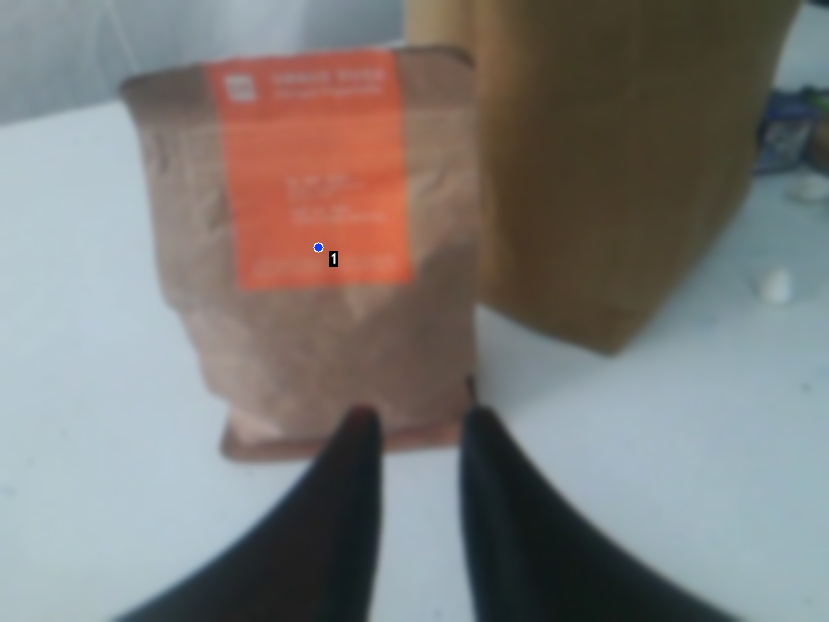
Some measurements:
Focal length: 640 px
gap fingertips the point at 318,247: 13 centimetres
